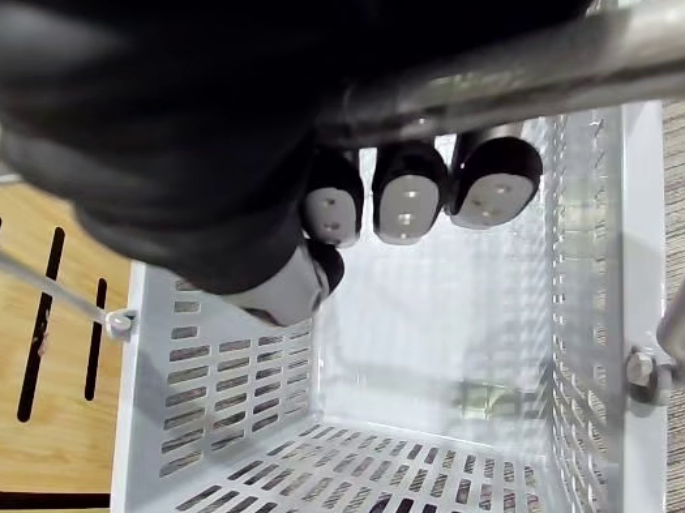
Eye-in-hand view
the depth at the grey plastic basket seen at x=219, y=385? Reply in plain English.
In camera coordinates, the grey plastic basket seen at x=219, y=385 has a depth of 28.8 cm.

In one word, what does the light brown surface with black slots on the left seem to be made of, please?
Wood

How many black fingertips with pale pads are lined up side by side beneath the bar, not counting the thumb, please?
Three fingertips

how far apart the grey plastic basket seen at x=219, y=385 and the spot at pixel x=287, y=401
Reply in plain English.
The estimated distance from the spot at pixel x=287, y=401 to the grey plastic basket seen at x=219, y=385 is 8.5 cm.

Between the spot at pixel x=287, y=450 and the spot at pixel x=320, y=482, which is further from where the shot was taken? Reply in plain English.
For the spot at pixel x=320, y=482 versus the spot at pixel x=287, y=450, the deeper object is the spot at pixel x=287, y=450.

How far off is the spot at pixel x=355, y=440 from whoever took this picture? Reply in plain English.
The z-distance from the camera to the spot at pixel x=355, y=440 is 33.0 cm.

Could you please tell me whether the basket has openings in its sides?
Yes, the basket's sides have many openings.

